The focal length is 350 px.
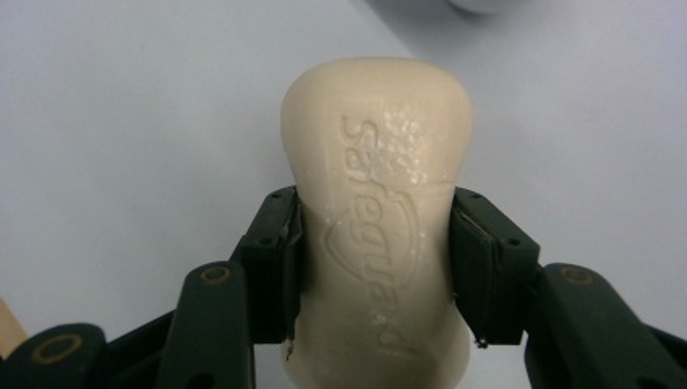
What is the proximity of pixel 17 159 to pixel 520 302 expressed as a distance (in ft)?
0.748

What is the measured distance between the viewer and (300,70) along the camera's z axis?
18.1cm

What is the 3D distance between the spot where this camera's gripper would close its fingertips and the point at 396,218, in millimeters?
33

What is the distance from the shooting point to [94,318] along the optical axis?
0.562 feet

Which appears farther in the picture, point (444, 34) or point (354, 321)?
point (444, 34)

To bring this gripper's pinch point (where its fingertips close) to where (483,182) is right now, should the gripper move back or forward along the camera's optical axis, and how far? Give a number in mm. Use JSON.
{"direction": "forward", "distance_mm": 67}

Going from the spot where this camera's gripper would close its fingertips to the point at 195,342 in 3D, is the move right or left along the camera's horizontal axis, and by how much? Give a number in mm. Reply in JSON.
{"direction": "left", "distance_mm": 31}

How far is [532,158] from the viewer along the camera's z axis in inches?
7.11

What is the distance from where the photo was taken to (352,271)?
0.262 feet

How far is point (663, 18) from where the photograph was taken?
187 mm

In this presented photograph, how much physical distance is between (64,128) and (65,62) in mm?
34

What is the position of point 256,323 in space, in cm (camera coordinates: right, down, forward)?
(-1.8, 2.7, 7.4)

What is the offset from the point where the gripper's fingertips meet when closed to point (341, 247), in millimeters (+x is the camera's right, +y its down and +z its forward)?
(-9, 5, -32)

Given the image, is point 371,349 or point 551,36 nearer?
point 371,349

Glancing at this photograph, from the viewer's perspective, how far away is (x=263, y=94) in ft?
0.590

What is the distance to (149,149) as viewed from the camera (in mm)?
177

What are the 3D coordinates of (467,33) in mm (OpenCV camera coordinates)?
(65, -84, 184)

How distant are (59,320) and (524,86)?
0.261 meters

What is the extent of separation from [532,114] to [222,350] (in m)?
0.186

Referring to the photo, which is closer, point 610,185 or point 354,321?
point 354,321

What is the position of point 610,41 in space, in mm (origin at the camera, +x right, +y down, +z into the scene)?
(142, -81, 185)

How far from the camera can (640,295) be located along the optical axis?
17.8 cm

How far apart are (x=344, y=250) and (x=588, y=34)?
194 millimetres

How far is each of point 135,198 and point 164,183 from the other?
1.6cm

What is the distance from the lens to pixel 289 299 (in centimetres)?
7.7
